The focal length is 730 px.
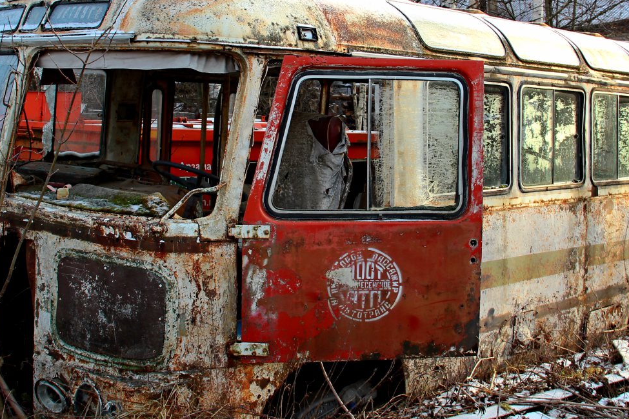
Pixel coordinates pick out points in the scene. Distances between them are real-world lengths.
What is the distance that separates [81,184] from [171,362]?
1.33m

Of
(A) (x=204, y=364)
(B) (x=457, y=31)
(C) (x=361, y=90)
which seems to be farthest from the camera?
(C) (x=361, y=90)

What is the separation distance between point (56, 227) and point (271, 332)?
1249 millimetres

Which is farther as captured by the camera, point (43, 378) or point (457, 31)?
point (457, 31)

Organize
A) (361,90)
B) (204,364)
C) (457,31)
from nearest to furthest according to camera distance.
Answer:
(204,364), (457,31), (361,90)

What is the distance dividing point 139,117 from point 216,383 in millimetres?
2341

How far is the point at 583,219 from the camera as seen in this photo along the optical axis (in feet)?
19.2

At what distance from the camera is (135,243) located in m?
3.64

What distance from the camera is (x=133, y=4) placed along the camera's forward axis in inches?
149

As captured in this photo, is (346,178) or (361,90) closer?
(346,178)

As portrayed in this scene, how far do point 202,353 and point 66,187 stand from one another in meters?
1.18

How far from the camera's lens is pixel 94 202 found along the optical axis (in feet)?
12.9

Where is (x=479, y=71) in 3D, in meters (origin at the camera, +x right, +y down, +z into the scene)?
(0.89, -0.75, 3.91)

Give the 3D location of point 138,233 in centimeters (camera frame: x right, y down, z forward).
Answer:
(-87, 11, 363)

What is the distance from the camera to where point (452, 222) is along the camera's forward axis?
395cm

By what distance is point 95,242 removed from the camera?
12.2 feet

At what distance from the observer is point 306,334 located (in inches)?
150

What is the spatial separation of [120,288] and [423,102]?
186cm

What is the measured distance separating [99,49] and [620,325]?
4.95 meters

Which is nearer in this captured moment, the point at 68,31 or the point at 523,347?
the point at 68,31

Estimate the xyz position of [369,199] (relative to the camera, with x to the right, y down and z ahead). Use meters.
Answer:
(0.30, -0.06, 3.94)

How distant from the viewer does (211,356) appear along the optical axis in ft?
12.2

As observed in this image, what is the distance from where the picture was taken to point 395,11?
4.61 metres
